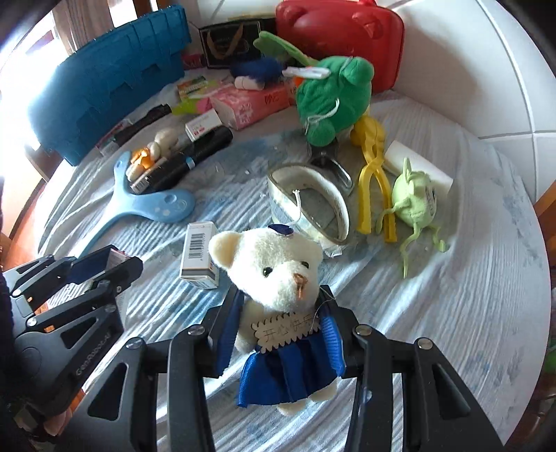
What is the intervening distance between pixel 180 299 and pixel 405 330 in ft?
0.773

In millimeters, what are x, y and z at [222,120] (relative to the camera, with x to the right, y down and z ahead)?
(-100, -209, 339)

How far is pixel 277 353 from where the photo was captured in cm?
9.3

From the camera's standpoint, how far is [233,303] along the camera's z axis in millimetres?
95

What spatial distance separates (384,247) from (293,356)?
169mm

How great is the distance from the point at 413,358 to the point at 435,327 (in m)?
0.167

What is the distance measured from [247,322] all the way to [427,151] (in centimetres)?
39.0

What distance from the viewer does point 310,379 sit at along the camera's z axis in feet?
0.291

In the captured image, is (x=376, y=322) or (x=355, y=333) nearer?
(x=355, y=333)

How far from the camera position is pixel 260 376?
0.284 feet

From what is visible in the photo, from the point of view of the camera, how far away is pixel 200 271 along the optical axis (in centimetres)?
18.6

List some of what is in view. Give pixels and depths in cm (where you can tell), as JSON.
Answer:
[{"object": "white bear", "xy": [275, 278], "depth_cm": 9.4}, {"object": "blue crate", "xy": [108, 83]}]

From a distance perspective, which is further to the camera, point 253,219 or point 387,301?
point 253,219

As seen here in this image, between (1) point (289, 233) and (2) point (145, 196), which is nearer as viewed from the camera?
(1) point (289, 233)

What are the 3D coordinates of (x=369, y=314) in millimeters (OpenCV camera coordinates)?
(89, 76, 183)

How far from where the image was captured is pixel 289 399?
8.5 cm

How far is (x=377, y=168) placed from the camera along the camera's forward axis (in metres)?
0.235

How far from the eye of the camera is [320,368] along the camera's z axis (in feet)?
0.295
